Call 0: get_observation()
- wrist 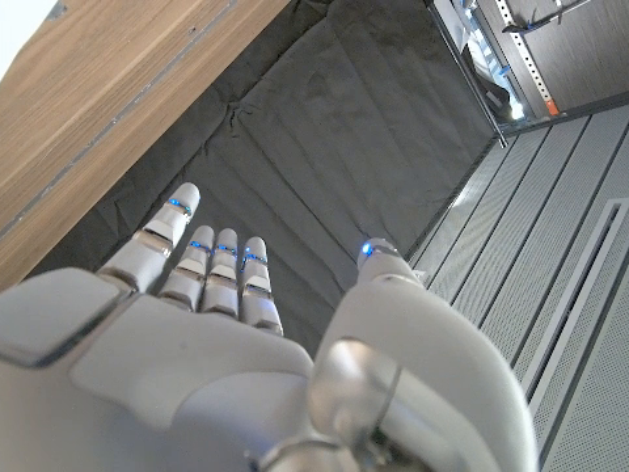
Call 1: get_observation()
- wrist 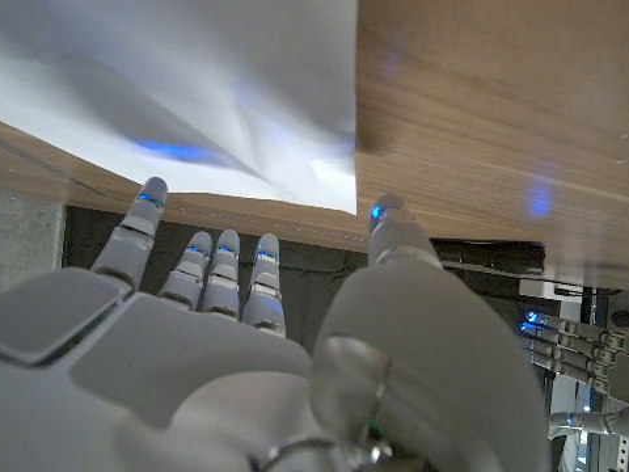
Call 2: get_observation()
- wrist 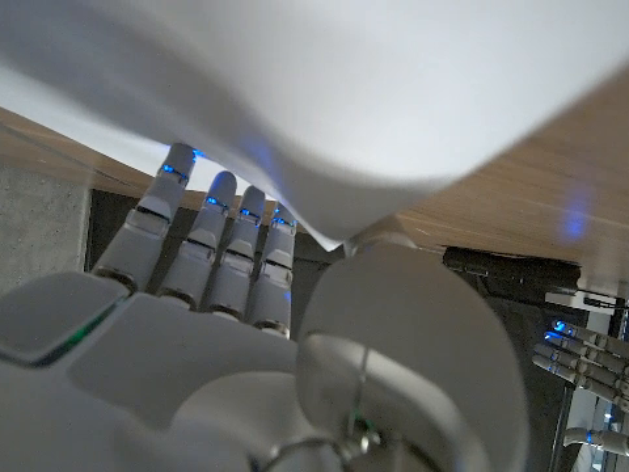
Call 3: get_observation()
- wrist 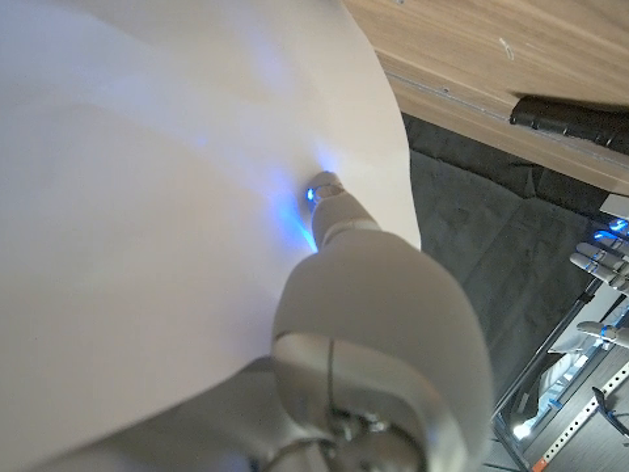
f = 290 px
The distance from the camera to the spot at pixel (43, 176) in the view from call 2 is 529 mm.
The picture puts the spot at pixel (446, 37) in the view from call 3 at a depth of 268 mm.
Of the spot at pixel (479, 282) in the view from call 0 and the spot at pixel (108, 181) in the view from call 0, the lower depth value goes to the spot at pixel (108, 181) in the view from call 0.
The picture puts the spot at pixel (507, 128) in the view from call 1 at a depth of 125 mm.
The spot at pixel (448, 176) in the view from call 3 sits 884 mm from the camera.
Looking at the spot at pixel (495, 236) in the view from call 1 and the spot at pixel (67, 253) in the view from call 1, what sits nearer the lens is the spot at pixel (495, 236) in the view from call 1.
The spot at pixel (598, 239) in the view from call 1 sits 305 mm from the camera.
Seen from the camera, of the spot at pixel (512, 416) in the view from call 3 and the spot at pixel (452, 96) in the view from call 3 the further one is the spot at pixel (512, 416) in the view from call 3.
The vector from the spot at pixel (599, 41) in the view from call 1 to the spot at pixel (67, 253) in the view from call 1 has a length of 954 mm.
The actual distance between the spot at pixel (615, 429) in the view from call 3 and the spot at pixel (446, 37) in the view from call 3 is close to 2411 mm.
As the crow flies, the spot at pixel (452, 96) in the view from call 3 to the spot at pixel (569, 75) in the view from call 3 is 186 mm.
